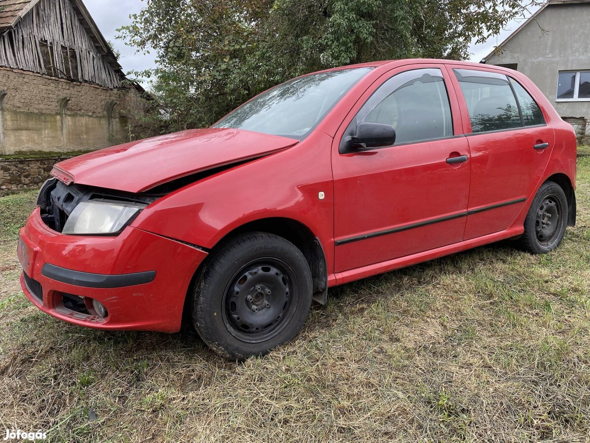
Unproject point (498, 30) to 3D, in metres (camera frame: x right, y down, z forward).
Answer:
(5.07, -4.75, 10.20)

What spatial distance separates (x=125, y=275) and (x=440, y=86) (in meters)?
2.41

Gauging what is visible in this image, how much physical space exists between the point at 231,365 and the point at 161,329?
0.44m

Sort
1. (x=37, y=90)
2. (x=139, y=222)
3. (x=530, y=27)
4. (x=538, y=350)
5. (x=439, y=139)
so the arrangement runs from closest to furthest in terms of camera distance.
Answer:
(x=139, y=222) → (x=538, y=350) → (x=439, y=139) → (x=37, y=90) → (x=530, y=27)

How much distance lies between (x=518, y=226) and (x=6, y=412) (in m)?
3.69

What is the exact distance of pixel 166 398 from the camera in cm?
195

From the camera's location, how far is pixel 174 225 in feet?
6.17

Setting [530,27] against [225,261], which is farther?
[530,27]

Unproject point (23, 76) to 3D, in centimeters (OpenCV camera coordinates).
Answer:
(-662, -354, 995)

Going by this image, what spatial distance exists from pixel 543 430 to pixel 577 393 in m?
0.32

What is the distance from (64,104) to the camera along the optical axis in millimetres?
11109

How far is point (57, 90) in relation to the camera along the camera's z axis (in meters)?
10.9

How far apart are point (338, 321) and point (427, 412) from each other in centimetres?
86

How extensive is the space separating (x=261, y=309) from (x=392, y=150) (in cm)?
127

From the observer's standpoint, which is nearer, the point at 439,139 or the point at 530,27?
the point at 439,139

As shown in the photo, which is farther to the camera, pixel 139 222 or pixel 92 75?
pixel 92 75

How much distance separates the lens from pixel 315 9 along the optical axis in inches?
328

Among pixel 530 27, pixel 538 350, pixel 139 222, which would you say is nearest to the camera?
pixel 139 222

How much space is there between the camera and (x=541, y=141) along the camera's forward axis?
3.39 m

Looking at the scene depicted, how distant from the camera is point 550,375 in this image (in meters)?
2.03

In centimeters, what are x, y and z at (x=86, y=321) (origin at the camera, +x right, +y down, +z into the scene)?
(-98, 47, 192)

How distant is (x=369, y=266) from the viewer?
103 inches

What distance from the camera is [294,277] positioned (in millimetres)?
2270
